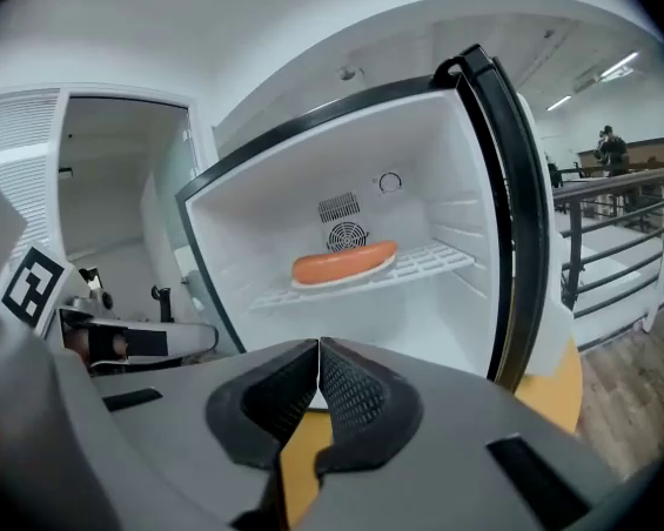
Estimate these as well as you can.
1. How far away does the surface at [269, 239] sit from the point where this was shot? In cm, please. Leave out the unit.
40.2
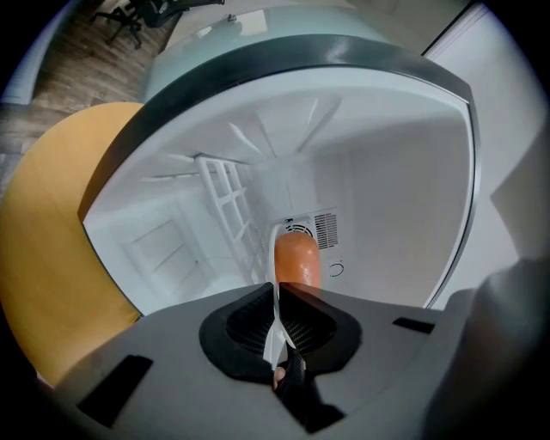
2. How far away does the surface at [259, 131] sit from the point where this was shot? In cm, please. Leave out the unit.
7.1
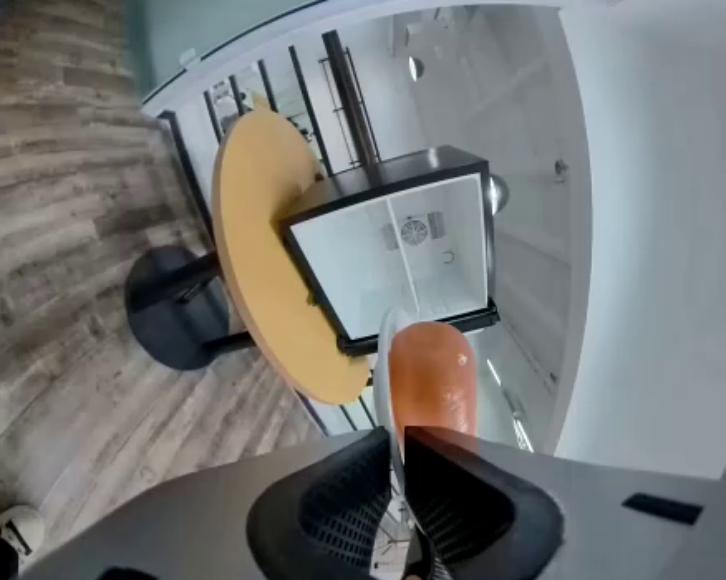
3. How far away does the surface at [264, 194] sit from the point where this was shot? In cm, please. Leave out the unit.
53.8
